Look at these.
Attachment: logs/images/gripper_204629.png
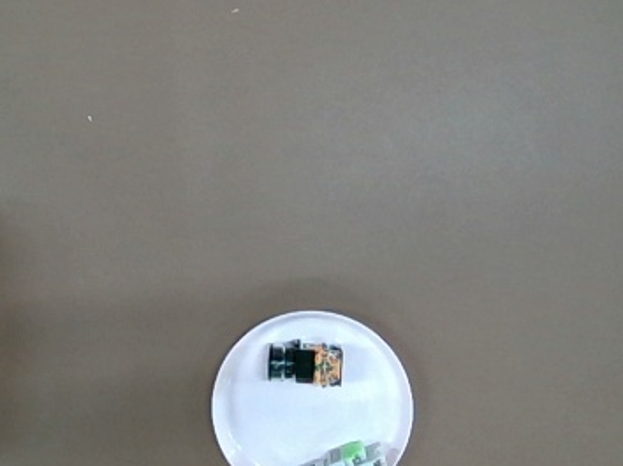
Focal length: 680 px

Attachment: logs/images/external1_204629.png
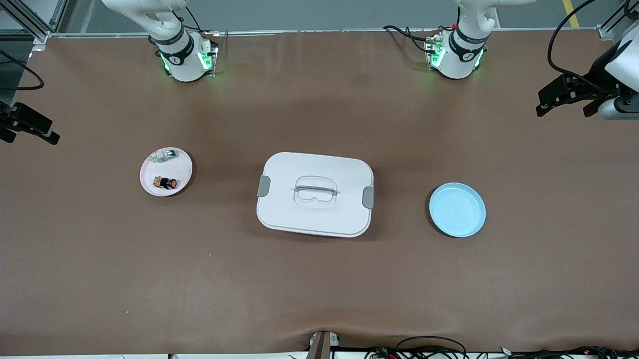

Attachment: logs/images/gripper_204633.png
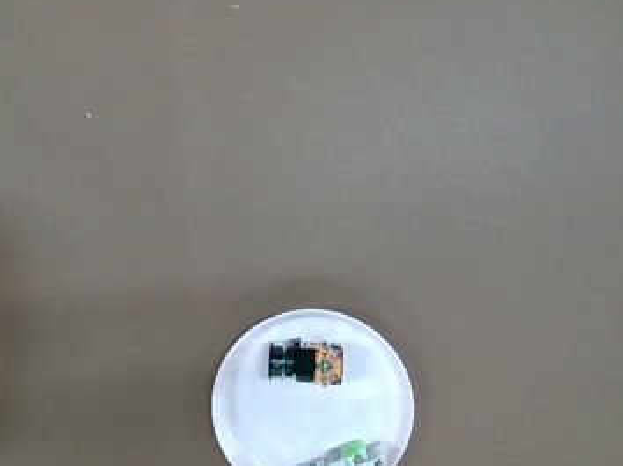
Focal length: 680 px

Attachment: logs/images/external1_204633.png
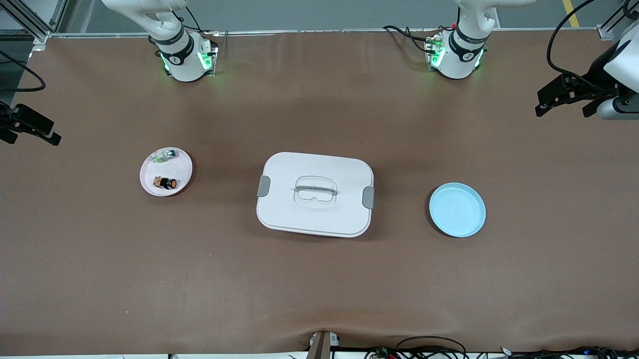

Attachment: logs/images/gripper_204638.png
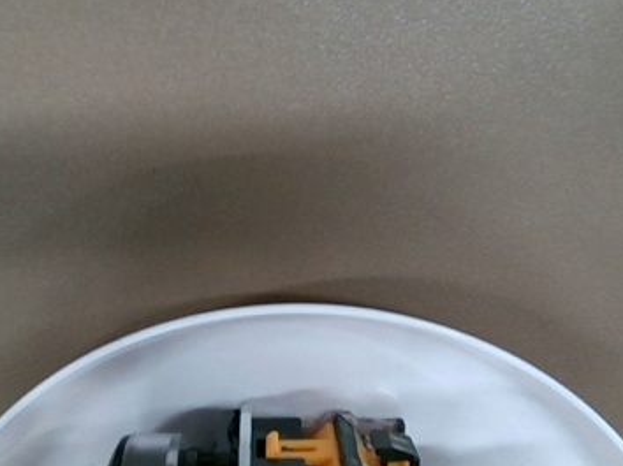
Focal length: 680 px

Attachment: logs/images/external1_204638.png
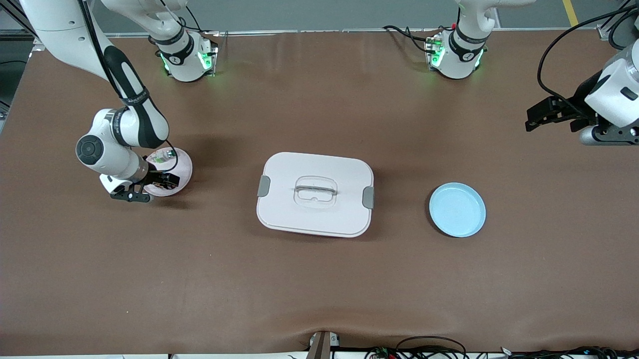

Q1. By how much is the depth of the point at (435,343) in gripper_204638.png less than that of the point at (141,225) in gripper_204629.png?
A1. 48.7 centimeters

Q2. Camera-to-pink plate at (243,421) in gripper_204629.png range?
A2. 63.5 centimeters

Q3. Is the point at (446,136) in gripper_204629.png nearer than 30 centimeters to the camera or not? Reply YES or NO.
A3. NO

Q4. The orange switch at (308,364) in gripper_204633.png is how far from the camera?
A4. 60.1 centimeters

